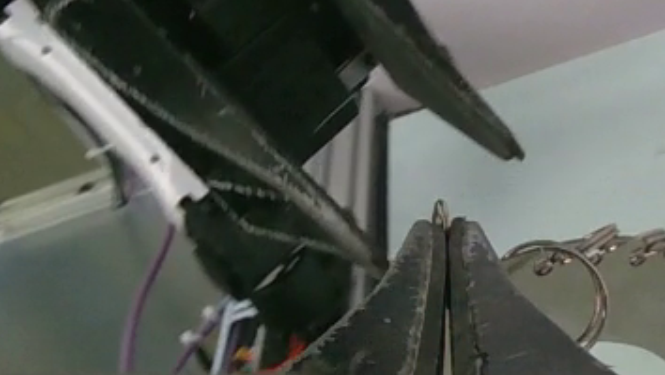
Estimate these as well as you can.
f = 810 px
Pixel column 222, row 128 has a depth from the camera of 9.6 inches.
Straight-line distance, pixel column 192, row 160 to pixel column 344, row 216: 2.5 inches.
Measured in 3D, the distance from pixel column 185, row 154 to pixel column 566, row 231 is 16.2 inches.
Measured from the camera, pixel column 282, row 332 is 25.2 inches away.
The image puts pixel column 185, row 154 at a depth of 10.7 inches.
